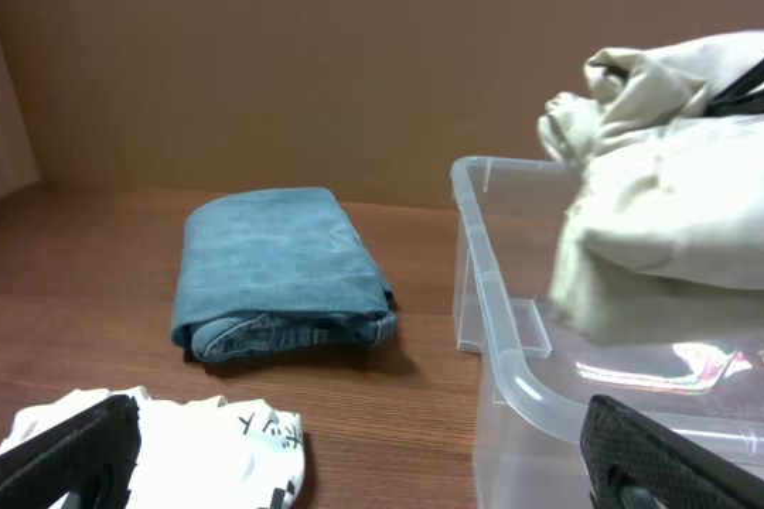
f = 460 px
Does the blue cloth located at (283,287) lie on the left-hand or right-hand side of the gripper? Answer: left
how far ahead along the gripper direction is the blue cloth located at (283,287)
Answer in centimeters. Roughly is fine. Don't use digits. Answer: twenty-four centimetres
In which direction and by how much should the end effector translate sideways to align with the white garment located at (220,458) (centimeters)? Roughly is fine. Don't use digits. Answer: left by eight centimetres
